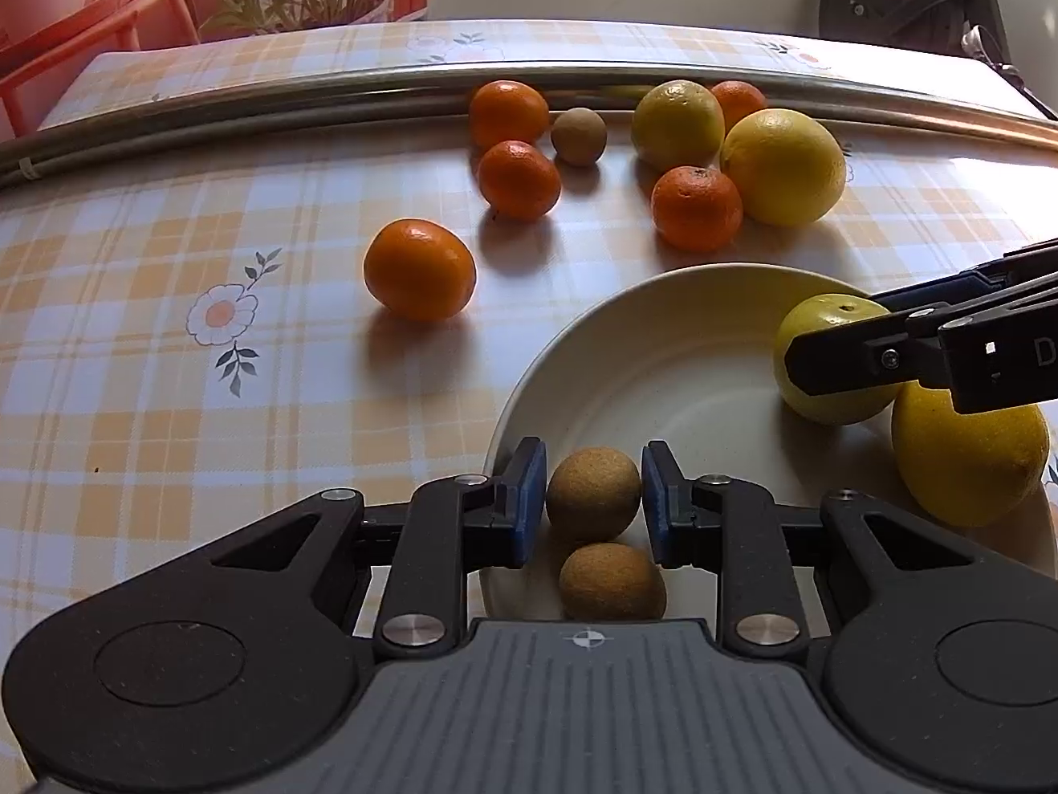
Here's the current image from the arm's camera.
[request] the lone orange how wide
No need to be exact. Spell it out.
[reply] four centimetres
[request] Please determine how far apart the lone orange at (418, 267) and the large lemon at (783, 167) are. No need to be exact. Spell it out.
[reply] sixteen centimetres
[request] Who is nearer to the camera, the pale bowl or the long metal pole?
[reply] the pale bowl
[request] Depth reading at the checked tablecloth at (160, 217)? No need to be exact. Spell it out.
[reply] twenty-three centimetres
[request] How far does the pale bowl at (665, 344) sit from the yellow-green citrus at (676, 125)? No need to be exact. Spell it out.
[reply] twelve centimetres
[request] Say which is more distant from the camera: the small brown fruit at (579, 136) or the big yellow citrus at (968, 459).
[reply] the small brown fruit
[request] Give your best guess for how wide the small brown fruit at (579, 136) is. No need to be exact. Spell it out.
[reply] three centimetres
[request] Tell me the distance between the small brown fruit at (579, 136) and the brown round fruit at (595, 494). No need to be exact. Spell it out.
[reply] eighteen centimetres
